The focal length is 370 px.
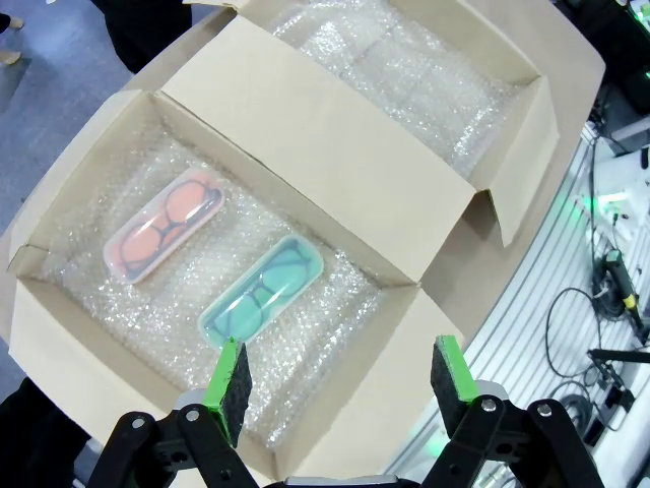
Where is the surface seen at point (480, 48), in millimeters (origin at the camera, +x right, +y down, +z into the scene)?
(230, -296, 453)

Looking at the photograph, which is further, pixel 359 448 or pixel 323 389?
pixel 323 389

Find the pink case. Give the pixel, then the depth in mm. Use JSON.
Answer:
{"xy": [165, 224], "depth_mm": 422}

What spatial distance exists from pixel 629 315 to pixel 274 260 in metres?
0.919

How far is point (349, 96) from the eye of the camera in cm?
37.1

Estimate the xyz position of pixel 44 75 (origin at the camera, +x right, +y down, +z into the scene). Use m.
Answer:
(-1.333, -0.825, 1.246)

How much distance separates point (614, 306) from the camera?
691 mm

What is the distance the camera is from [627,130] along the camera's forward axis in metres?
1.324

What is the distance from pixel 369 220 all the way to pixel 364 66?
0.251 m

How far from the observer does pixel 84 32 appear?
1299 mm

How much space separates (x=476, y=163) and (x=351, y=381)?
1.072 ft

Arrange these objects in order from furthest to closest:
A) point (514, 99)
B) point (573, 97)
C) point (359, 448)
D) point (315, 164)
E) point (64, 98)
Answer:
point (64, 98) → point (573, 97) → point (514, 99) → point (315, 164) → point (359, 448)

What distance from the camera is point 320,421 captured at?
1.121 feet

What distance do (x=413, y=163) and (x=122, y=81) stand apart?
1.481 m

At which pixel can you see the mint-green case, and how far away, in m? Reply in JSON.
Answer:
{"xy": [262, 290], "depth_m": 0.396}

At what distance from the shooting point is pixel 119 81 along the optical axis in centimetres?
130.8

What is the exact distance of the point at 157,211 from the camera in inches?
16.59

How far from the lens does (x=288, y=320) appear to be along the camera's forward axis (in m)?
0.436

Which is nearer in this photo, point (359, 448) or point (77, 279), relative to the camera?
point (359, 448)
